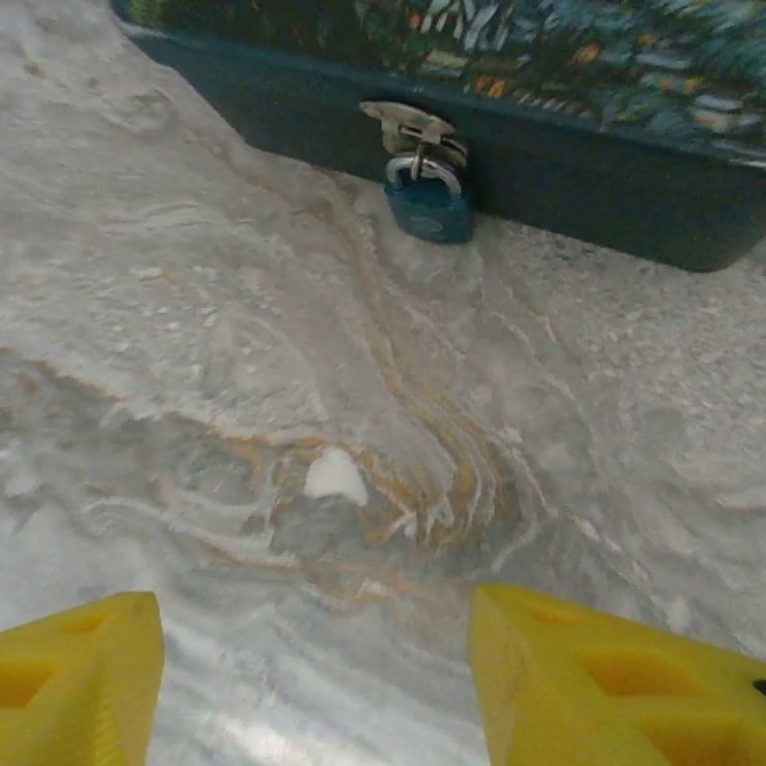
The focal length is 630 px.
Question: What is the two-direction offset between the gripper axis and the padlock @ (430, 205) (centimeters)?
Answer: Right by 3.3 cm, up by 4.1 cm

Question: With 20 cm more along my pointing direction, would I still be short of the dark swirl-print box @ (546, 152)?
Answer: No

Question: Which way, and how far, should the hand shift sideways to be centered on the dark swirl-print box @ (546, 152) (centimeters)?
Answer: Right by 4.9 cm

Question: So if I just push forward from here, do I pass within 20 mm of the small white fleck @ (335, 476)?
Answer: No

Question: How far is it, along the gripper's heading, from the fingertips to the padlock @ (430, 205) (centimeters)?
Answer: 11.2 cm

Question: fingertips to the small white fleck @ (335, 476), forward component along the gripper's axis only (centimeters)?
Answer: 10.3 cm

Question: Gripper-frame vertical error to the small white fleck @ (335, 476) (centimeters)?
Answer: Down by 4.5 cm

